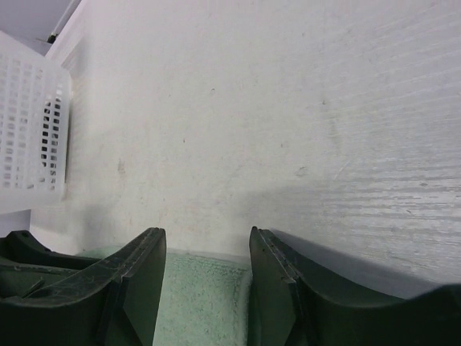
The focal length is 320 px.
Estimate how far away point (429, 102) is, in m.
0.102
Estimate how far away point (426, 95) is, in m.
0.103
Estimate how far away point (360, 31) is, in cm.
12.3
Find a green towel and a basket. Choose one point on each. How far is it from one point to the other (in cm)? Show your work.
Green towel: at (200, 339), depth ≈ 18.0 cm
Basket: at (23, 106), depth ≈ 39.8 cm
Gap in the image plane ≈ 30.1 cm
Depth gap = 39.8 − 18.0 = 21.8 cm
Straight-line distance = √(gap in the image plane² + depth gap²) = √(30.1² + 21.8²) = 37.2 cm
